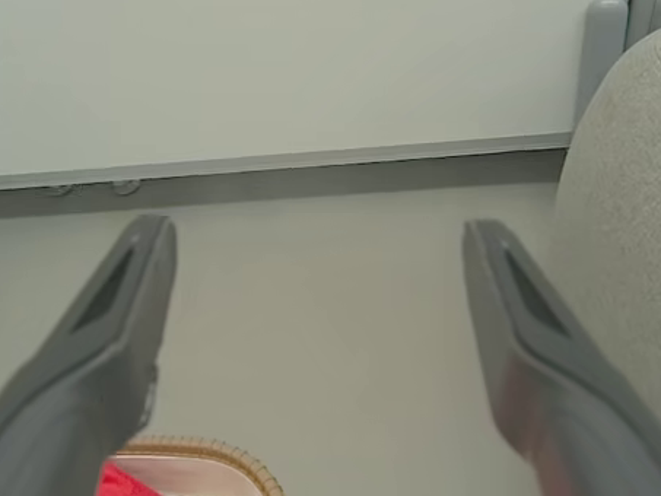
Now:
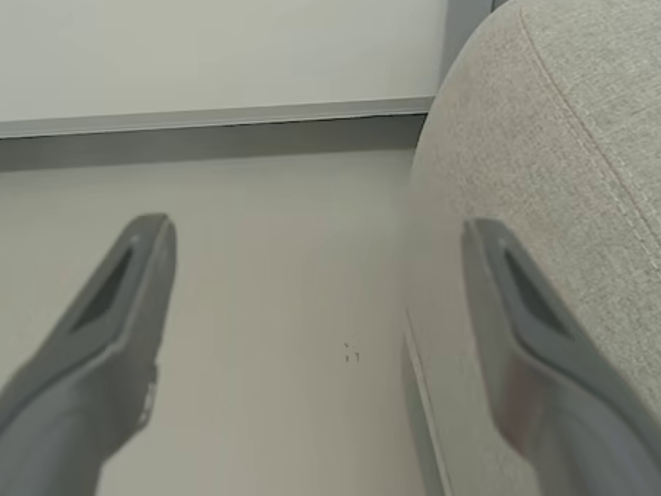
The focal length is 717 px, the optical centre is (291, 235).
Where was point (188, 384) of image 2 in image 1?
[355, 381]
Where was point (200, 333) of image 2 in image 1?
[363, 339]
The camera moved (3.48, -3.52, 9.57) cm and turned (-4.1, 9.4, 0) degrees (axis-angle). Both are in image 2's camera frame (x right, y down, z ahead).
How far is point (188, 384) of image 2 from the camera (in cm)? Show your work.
In image 1: (355, 381)
Lens distortion: small
Without the rotation = (355, 381) rotated by (4.1, -9.4, 0) degrees = (237, 328)
Shift in y = 328 - 384 = -56 px
Pixels from centre = 328 - 235 = 93 px
Depth = (focal length × move down - pixels from centre × move ahead) / shift = (717 × (-3.52) - 93 × 9.57) / (-56) = (-2523.84 - 890.01) / (-56) = -3413.85 / (-56) = 61.0 cm
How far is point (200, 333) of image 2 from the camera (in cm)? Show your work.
In image 1: (363, 339)
Lens distortion: small
Without the rotation = (363, 339) rotated by (4.1, -9.4, 0) degrees = (245, 287)
Shift in y = 287 - 333 = -46 px
Pixels from centre = 287 - 235 = 52 px
Depth = (focal length × move down - pixels from centre × move ahead) / shift = (717 × (-3.52) - 52 × 9.57) / (-46) = (-2523.84 - 497.64) / (-46) = -3021.48 / (-46) = 65.7 cm
